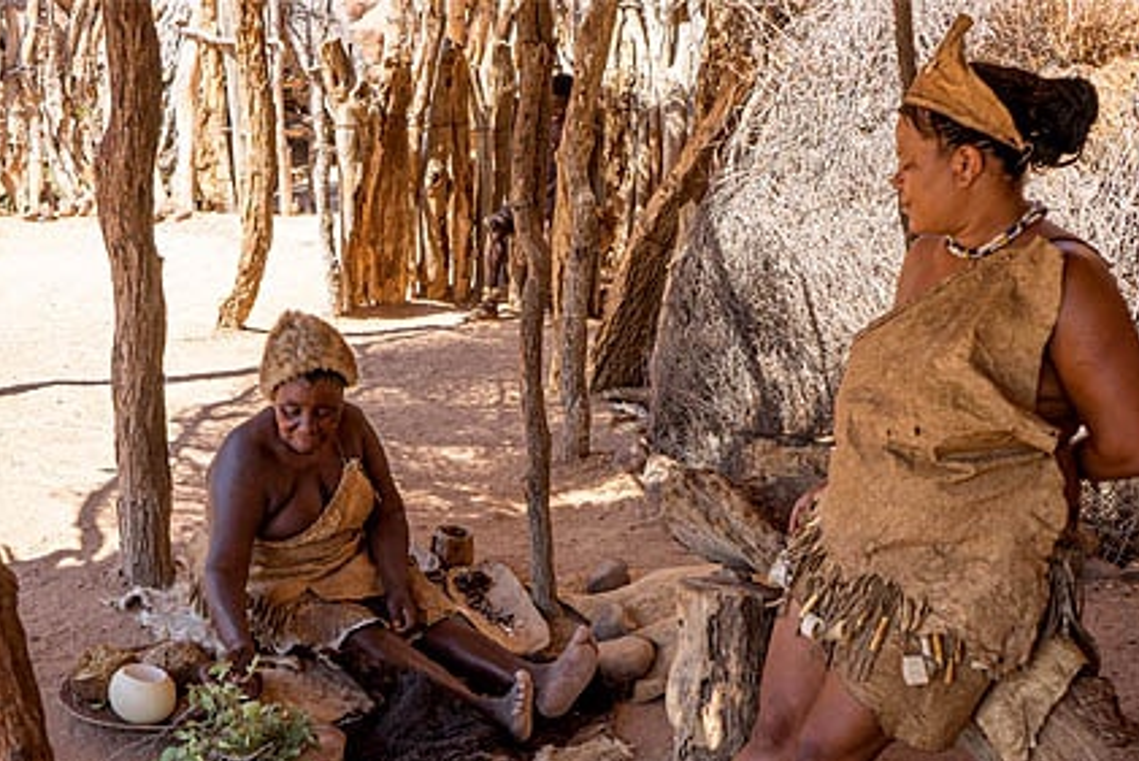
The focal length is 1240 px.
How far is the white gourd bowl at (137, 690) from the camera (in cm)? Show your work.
Opposite edges: (107, 694), (176, 694)
Real size ≈ 18.2 cm
Size in pixels = 176 - 107 = 69 px
Depth = focal length × real size / size in pixels = 1240 × 18.2 / 69 = 327.1 cm
